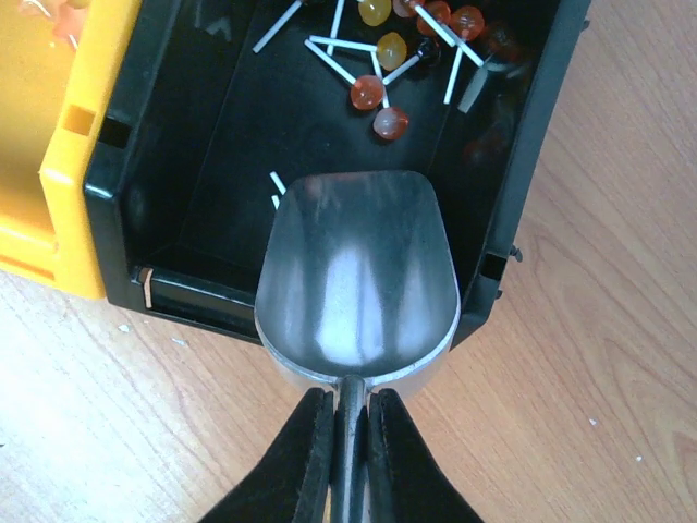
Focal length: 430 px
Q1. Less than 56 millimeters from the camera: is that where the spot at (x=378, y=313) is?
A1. No

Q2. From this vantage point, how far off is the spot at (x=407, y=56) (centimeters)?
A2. About 19.4 centimeters

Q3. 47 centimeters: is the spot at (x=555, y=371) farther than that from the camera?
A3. No

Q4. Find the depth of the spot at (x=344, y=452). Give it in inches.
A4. About 3.2 inches

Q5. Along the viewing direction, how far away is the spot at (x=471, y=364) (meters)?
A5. About 0.211 meters

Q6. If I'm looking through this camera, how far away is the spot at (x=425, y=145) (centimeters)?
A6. About 19.9 centimeters

